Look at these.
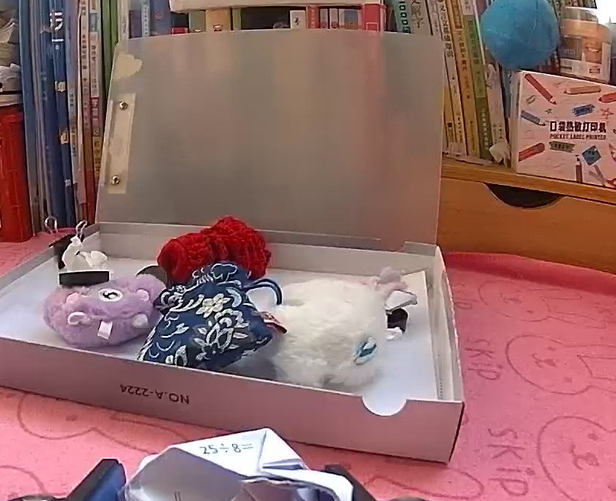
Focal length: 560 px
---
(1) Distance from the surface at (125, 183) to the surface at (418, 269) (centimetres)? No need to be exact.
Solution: 28
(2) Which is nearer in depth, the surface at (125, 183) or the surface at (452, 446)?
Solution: surface at (452, 446)
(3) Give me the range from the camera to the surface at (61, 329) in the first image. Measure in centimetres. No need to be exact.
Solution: 32
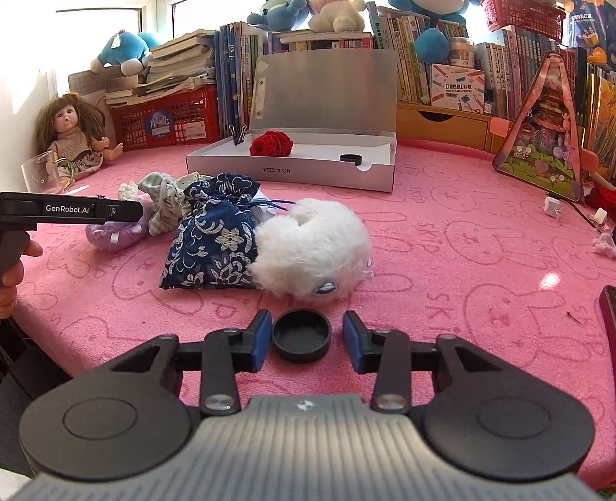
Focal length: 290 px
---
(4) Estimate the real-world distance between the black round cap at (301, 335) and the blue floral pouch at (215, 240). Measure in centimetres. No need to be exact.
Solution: 9
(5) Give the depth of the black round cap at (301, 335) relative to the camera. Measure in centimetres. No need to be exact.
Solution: 15
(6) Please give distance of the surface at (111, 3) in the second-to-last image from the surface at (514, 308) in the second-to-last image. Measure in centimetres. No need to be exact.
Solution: 47
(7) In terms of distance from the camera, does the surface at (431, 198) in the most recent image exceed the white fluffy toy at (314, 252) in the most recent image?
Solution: Yes.
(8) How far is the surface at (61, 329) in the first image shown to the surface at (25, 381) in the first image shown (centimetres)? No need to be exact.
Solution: 5
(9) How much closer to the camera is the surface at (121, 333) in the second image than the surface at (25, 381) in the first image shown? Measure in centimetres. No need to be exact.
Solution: 11
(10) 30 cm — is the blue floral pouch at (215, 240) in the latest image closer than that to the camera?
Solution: Yes.
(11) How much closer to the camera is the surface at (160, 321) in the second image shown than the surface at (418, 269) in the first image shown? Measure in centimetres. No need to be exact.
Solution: 28
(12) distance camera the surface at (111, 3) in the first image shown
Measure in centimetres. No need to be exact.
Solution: 52
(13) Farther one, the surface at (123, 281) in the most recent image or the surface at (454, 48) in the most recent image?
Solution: surface at (454, 48) in the most recent image
